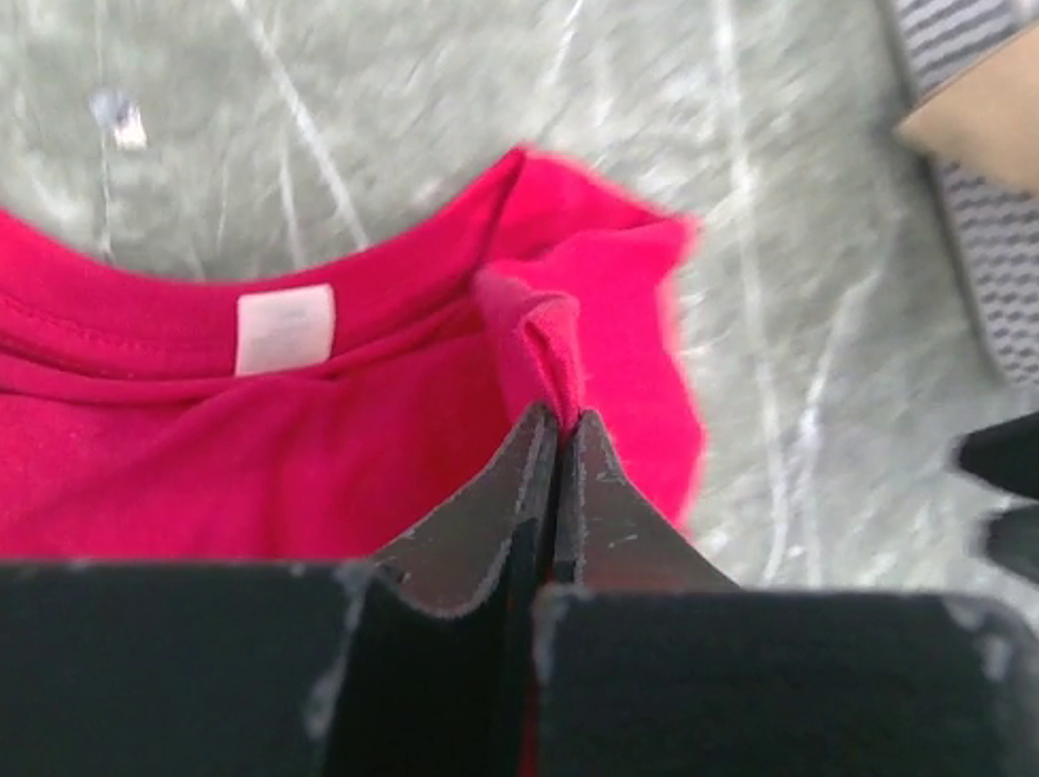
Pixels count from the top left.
1. Sorting the image centre and the red cloth at [96, 427] by x descending, which comes first, the centre or the object?
The centre
2. If the arm reached for the image centre instead of the white label at [285, 332], which way would it be off from the white label at [285, 332], left or right?
Right
